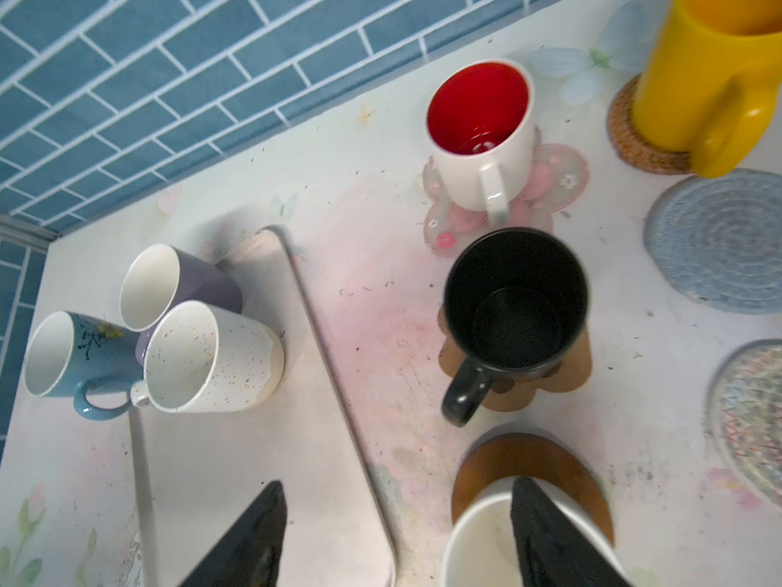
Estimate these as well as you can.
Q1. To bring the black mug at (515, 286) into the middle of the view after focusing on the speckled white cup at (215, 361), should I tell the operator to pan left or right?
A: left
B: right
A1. B: right

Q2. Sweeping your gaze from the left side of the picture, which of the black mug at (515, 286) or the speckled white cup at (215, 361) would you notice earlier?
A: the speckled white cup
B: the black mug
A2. A: the speckled white cup

